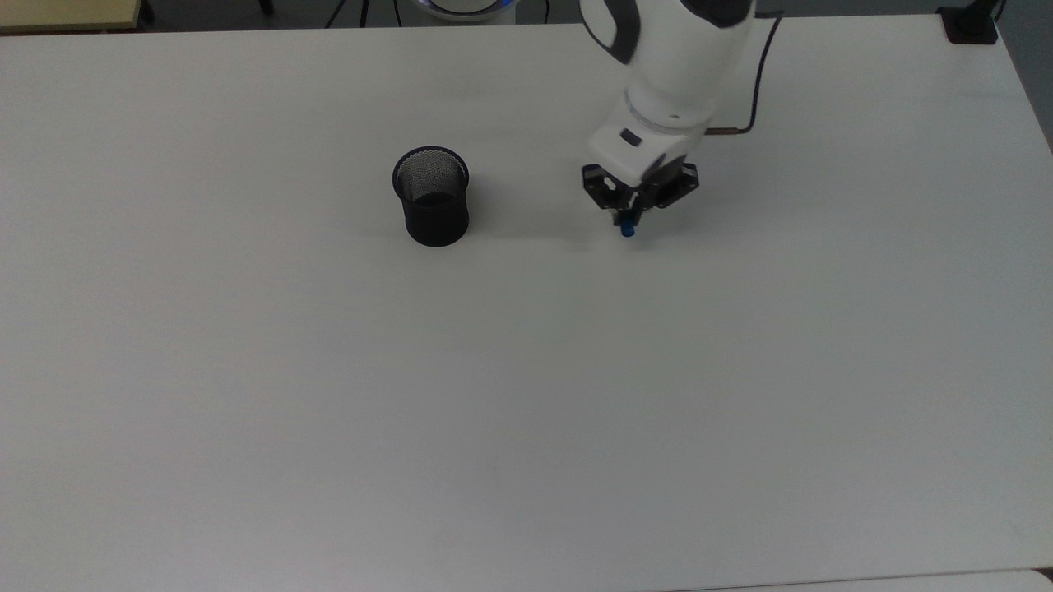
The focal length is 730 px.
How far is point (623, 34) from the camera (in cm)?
63.5
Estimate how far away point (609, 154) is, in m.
0.682
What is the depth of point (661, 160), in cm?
69.3
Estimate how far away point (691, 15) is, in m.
0.568
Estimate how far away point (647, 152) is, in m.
0.678
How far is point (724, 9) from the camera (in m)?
0.569
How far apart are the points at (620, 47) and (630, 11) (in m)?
0.036
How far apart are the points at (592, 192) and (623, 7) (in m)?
0.237
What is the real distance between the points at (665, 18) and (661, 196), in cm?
29.1
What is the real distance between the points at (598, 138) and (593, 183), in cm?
12.1
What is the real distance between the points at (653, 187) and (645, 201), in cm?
3.4
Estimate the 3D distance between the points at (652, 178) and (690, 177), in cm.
8.0
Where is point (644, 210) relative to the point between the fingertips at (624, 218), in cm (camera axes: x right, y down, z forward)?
2.0, -0.6, -2.6
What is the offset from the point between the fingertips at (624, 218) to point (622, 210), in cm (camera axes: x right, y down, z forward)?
-0.8, -0.6, -3.8
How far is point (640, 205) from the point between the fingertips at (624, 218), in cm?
4.6
